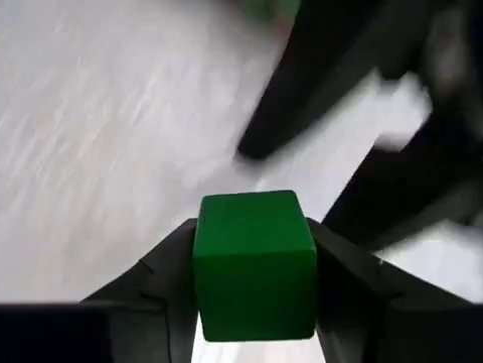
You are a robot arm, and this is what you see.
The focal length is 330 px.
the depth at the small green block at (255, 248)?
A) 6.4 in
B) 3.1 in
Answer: B) 3.1 in
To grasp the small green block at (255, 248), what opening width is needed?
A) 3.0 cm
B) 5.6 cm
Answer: A) 3.0 cm
